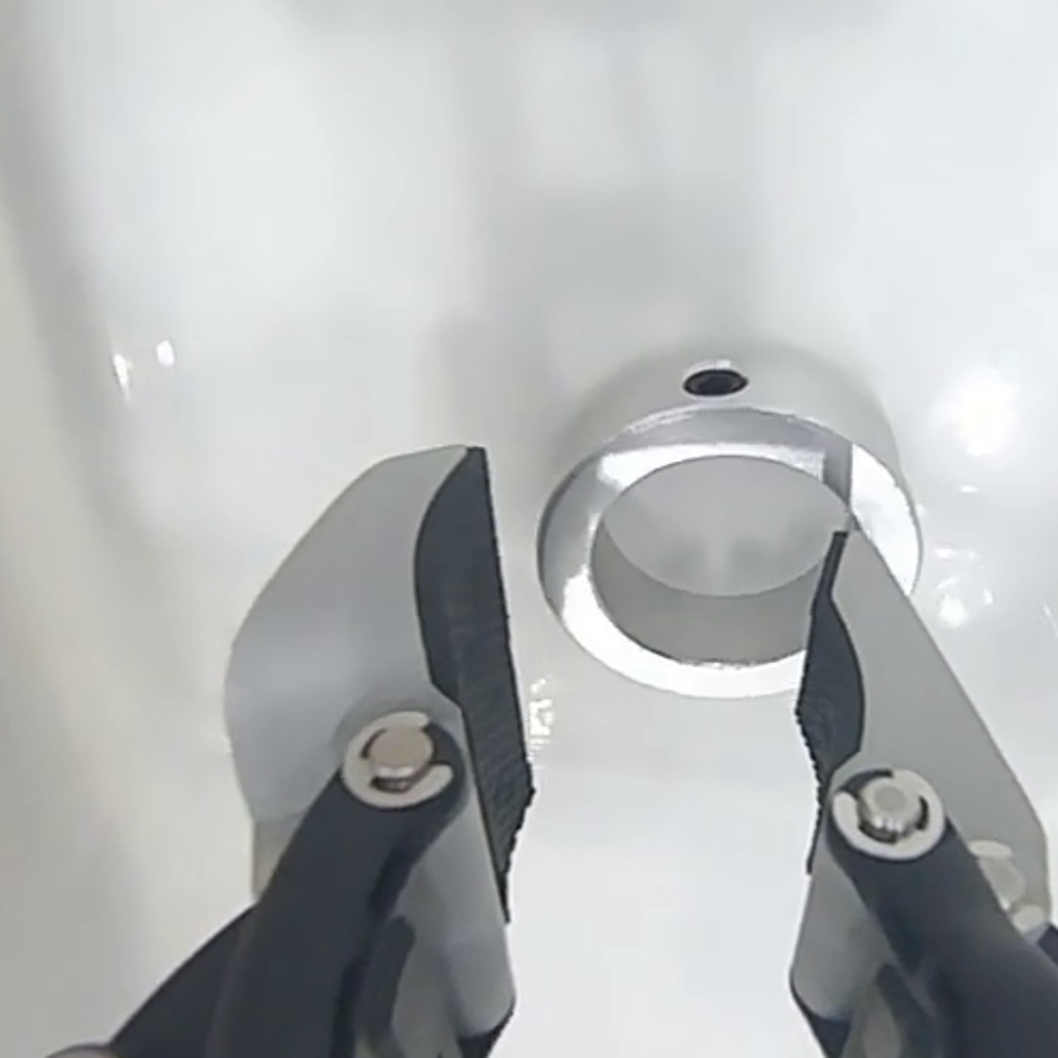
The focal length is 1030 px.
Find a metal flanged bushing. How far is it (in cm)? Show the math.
Location: (706, 496)
Edge pixels: (539, 549), (909, 498)
Apparent size = sqrt((909 - 539)^2 + (549 - 498)^2) = 373 px
Physical size: about 5.1 cm
Depth = focal length * physical size / apparent size = 1030 * 5.1 / 373 = 14.1 cm
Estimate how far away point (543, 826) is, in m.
0.194
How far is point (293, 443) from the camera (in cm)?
14.3
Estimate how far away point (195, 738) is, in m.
0.184
